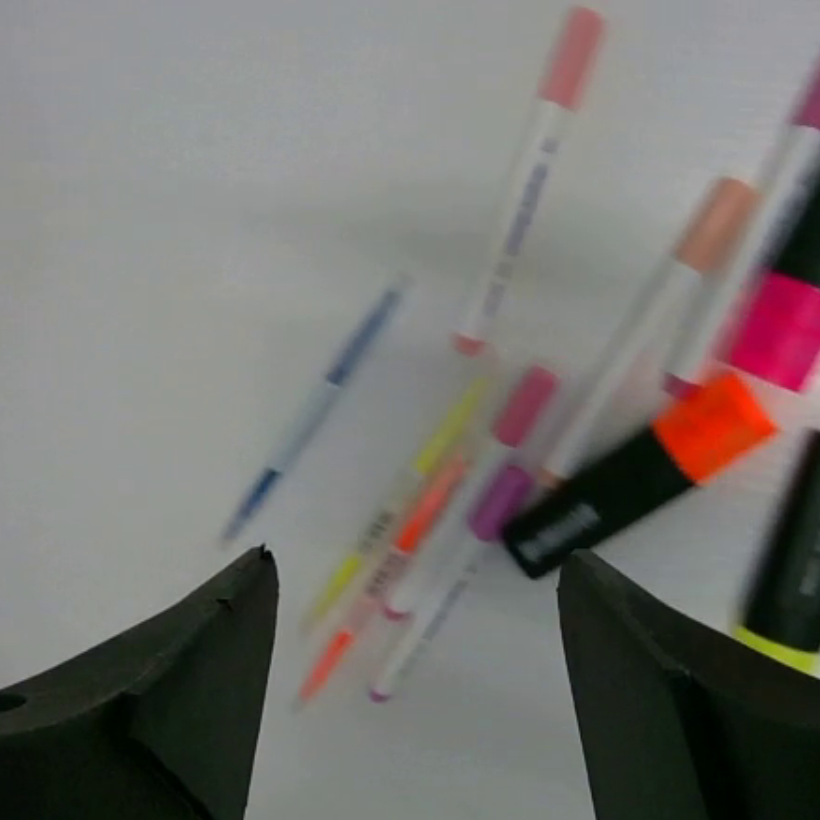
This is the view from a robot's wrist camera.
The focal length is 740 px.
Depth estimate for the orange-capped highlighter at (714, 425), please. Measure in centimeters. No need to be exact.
Around 24 cm.
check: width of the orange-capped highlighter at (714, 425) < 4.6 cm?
Yes.
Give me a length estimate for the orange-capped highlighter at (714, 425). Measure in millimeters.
Around 102 mm.
